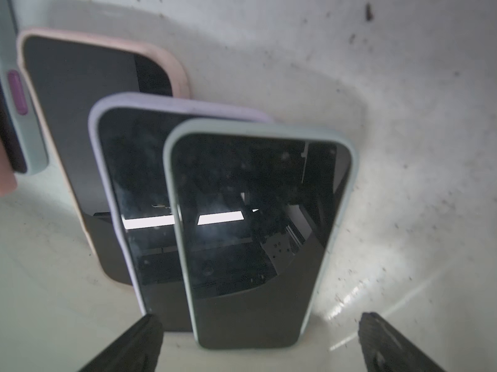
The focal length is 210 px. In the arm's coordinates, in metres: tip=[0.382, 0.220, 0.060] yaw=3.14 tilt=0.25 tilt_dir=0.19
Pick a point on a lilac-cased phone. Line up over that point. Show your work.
Lilac-cased phone: pixel (119, 180)
Spot straight below the gripper: (273, 272)
Gap right in the image ≈ -0.069 m
Gap up in the image ≈ 0.050 m
Image right, in the arm's axes = (cos(yaw), sin(yaw)) = (cos(3.14), sin(3.14)) = (-1.000, 0.002)
Image up, in the arm's axes = (-sin(yaw), cos(yaw)) = (-0.002, -1.000)
Move = gap right · image right + gap up · image up = -0.069 · (-1.000, 0.002) + 0.050 · (-0.002, -1.000) = (0.069, -0.050) m
Target = tip + move = (0.382, 0.220) + (0.069, -0.050) = (0.451, 0.170) m
Distance to move = √(0.069² + (-0.050)²) = 0.085 m
Lined up to begin with (within 0.02 m)? 0.085 ≥ 0.02, so no
